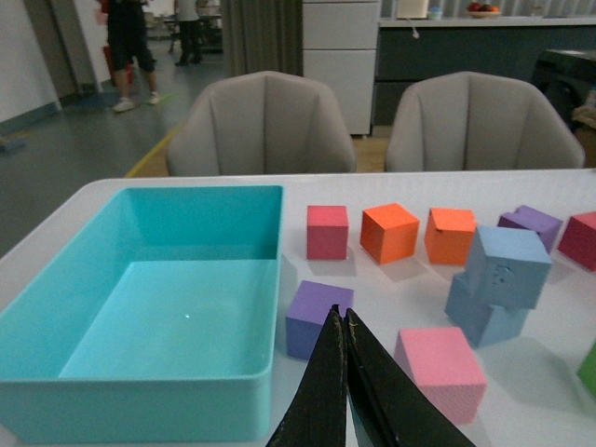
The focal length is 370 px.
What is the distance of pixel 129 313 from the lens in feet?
1.526

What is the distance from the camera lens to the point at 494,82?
0.975 metres

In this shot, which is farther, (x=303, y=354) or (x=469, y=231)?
(x=469, y=231)

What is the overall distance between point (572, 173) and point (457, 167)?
0.875ft

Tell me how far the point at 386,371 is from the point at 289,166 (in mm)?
945

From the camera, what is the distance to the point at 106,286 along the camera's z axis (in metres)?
0.483

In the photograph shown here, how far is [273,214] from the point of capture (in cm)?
54.4

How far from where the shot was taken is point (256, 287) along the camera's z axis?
1.646 ft

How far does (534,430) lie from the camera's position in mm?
336

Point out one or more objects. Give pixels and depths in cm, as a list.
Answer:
- purple cube (318, 317): 36.9 cm

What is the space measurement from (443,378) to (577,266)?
369mm

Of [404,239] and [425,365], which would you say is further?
[404,239]

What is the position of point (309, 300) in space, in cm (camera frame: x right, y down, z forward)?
(1.3, 7.4, 38.9)

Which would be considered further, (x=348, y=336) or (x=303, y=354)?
(x=303, y=354)

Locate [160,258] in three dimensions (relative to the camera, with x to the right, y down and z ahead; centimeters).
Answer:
(-20.6, 4.4, 55.7)

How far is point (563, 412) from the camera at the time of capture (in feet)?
1.150

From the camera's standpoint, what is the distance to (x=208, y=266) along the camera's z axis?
0.540 metres

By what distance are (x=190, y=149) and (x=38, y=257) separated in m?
0.454
